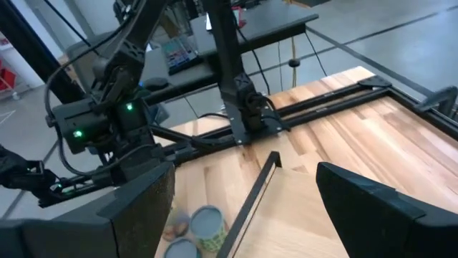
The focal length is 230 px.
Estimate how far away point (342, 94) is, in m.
0.653
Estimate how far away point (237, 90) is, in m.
0.532
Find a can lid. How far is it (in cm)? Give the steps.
Position in the image: (207, 221)
Endpoints: (206, 206), (206, 238)
Size in the image = 238 - 206 = 32 px
True size ≈ 5.9 cm
Distance from the camera = focal length · true size / size in the image = 230 · 5.9 / 32 = 42.4 cm
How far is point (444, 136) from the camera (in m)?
0.479
